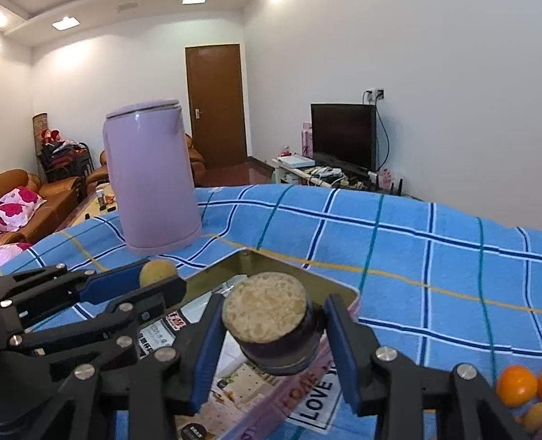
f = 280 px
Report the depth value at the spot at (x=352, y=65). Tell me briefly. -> Approximately 182.8 cm.
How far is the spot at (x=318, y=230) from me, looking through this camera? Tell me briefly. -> Looks like 39.0 cm.
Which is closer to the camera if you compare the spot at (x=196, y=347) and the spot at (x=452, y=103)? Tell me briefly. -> The spot at (x=196, y=347) is closest.
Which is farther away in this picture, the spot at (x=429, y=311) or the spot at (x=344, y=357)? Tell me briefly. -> That would be the spot at (x=429, y=311).
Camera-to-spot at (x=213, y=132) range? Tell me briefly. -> 431.7 cm from the camera.
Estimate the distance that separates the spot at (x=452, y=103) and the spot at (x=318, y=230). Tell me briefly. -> ~133.7 cm
